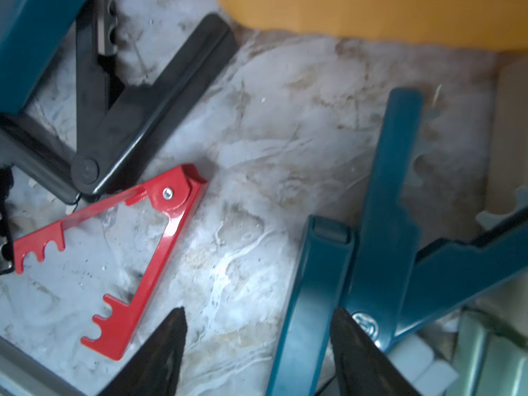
Input: Which horizontal direction in the image must a gripper holding the dark teal pruning plier at (x=312, y=298) go to deliver it to the red notched plier at (x=168, y=195), left or right?
Options: left | right
Output: left
Input: Tracing a straight line with your finger from the red notched plier at (x=168, y=195) toward the dark teal pruning plier at (x=312, y=298), do you move left or right?
Options: right | left
Output: right
